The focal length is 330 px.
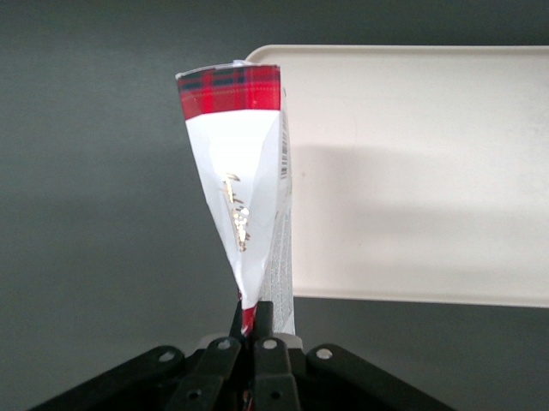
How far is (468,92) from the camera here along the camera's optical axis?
332 millimetres

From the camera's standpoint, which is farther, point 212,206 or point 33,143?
point 33,143

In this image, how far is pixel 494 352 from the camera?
380mm

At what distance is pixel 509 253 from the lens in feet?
1.171

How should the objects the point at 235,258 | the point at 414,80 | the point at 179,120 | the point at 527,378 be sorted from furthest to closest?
the point at 527,378 > the point at 179,120 > the point at 414,80 > the point at 235,258

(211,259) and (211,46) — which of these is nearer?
(211,46)

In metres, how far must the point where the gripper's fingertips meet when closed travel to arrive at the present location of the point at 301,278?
0.221

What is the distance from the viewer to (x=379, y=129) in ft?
1.132

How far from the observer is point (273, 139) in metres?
0.135

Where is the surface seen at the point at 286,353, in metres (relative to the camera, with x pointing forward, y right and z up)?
(0.113, 0.003, -0.049)

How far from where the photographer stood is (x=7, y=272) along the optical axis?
407 mm

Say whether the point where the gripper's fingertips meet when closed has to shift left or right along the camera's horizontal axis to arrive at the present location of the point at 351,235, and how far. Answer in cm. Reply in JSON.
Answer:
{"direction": "right", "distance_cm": 9.4}

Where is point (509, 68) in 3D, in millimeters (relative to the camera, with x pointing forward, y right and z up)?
(326, 229, 139)

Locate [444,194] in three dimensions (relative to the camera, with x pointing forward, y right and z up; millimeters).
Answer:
(352, 178, 16)

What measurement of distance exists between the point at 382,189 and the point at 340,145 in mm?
64

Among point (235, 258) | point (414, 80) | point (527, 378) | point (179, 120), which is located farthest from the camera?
point (527, 378)

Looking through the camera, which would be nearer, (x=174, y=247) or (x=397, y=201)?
(x=397, y=201)

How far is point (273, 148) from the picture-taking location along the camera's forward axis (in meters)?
0.136

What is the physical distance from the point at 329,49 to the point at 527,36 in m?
0.190

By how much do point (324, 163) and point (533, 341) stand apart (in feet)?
1.022

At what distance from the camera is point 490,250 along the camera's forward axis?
14.10 inches

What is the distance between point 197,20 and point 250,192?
285 mm

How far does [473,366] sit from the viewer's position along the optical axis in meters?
0.385

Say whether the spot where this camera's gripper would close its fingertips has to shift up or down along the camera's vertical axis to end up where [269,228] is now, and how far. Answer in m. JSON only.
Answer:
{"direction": "up", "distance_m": 0.045}

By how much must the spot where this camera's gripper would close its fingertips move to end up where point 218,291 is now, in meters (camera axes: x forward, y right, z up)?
(0.228, -0.057, -0.044)

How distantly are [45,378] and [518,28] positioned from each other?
67.3 cm

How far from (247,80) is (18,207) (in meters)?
0.394
